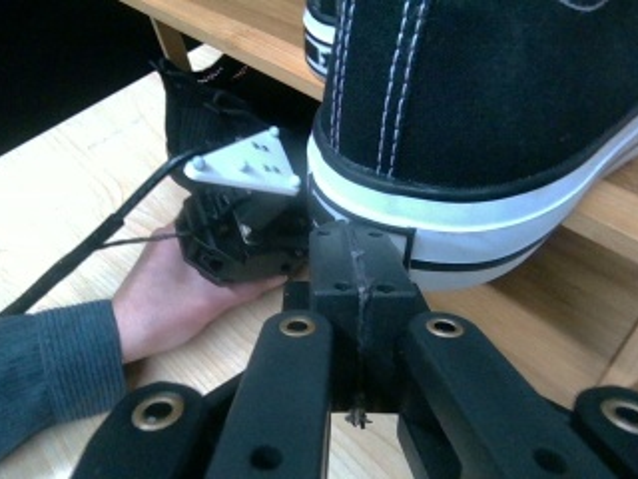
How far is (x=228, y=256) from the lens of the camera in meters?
0.27

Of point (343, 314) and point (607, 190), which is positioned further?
point (607, 190)

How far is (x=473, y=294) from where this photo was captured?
344mm

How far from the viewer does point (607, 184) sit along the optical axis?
0.527 feet

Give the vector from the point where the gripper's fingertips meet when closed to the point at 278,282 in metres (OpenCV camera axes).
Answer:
(-0.036, 0.026, 0.216)

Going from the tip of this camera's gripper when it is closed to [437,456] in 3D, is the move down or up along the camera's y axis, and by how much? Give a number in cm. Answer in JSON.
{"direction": "down", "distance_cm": 2.8}

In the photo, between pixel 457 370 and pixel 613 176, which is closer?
pixel 457 370

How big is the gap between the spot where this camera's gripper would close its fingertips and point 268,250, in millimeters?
178

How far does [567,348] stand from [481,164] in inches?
9.73

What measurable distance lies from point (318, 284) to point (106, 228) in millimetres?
244

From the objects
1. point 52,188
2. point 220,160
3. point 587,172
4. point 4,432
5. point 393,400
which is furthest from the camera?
point 52,188

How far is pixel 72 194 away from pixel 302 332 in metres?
0.48

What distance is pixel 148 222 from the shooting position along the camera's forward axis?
425 millimetres

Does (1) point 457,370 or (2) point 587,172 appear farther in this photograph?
(2) point 587,172

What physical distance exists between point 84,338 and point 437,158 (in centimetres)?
25.9

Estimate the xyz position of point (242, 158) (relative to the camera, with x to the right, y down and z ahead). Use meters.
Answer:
(-0.043, -0.045, 0.242)

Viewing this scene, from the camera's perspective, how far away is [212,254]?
0.27m

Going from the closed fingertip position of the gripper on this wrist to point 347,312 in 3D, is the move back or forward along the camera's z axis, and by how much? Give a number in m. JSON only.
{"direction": "back", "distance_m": 0.031}

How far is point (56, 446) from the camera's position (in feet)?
0.99

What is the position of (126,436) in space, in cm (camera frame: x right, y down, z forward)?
(-2.4, 2.4, 5.3)

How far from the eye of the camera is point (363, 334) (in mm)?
83

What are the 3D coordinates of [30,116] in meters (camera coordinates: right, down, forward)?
(-0.483, -0.206, 0.703)

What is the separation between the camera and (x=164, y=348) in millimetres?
304

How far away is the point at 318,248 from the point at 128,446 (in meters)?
0.06

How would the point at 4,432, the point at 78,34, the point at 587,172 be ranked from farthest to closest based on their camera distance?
the point at 78,34, the point at 4,432, the point at 587,172

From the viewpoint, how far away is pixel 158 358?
0.34 metres

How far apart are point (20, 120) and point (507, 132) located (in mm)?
819
